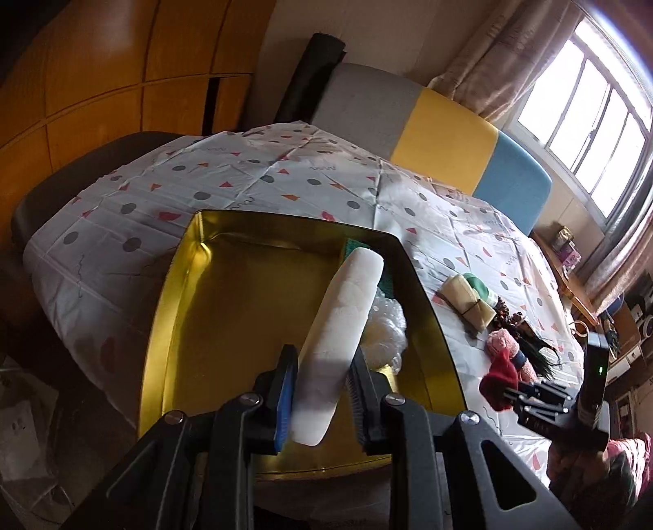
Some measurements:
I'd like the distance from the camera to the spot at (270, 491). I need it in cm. 15.7
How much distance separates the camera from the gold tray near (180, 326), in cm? 22.4
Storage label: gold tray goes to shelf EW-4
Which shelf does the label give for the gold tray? The label gives shelf EW-4 for the gold tray.
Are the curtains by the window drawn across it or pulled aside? The curtains are pulled aside, leaving the window uncovered.
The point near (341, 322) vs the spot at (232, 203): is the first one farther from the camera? no
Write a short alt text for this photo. Black gripper jaws hold a long white object over a shiny gold tray on a bed with a patterned cover.
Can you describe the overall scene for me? A bed with a white patterned cover and a grey, yellow and blue headboard stands in a room with curved wooden panelling on one side and a bright window on the other. A gold tray sits on the bed with a long white object and some clear crumpled plastic, and a few small items lie beside it. Black gripper jaws reach in from the bottom, and another black gripper is at the right.
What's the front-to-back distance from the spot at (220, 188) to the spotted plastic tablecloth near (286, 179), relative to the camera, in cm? 7.5
